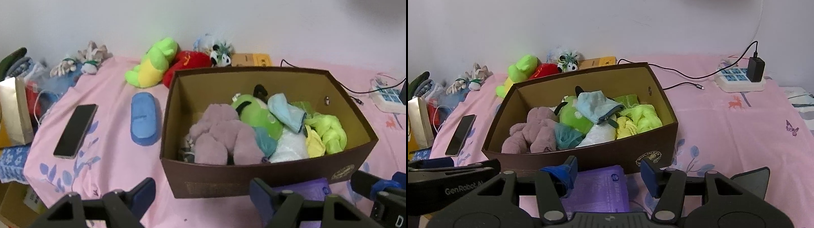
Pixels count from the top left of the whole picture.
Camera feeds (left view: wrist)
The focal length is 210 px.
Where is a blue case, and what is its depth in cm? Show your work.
Location: (143, 122)
Edges: (130, 119), (157, 118)
Size in pixels = √((157 - 130)² + (119 - 118)²) = 27 px
Physical size ≈ 5.6 cm
Depth = focal length · physical size / size in pixels = 210 · 5.6 / 27 = 43.6 cm
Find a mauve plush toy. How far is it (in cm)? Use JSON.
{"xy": [222, 135], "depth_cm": 28.3}
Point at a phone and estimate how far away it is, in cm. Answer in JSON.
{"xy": [75, 130], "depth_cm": 43.9}
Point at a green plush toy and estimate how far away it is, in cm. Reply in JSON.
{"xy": [256, 115], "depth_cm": 33.2}
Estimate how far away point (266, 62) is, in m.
0.584
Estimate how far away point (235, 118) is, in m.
0.329
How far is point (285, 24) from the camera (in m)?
0.535
